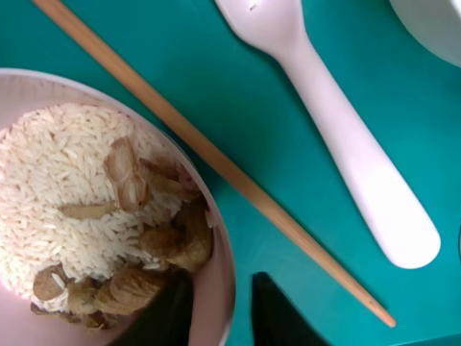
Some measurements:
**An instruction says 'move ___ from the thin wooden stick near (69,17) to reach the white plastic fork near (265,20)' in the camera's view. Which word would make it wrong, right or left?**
left

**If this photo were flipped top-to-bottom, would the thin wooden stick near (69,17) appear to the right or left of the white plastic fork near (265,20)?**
left

